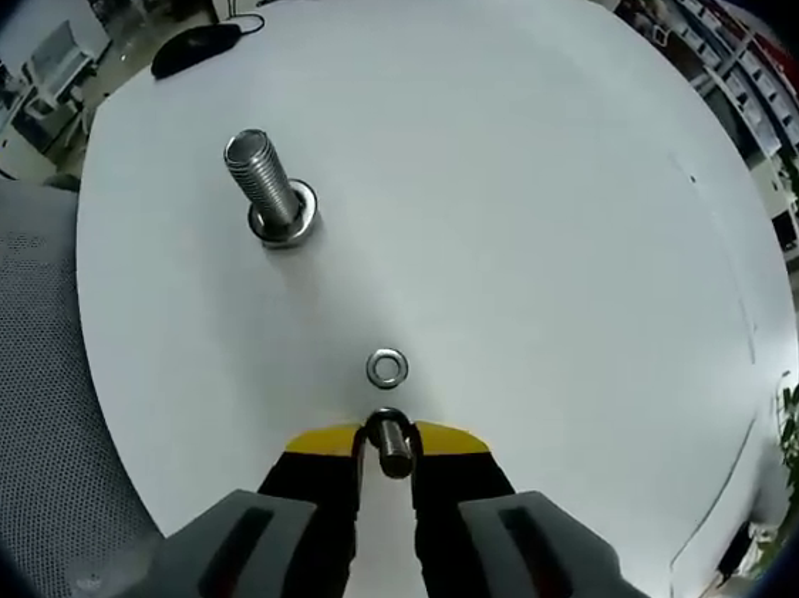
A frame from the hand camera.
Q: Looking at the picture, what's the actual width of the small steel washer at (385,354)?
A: 1.9cm.
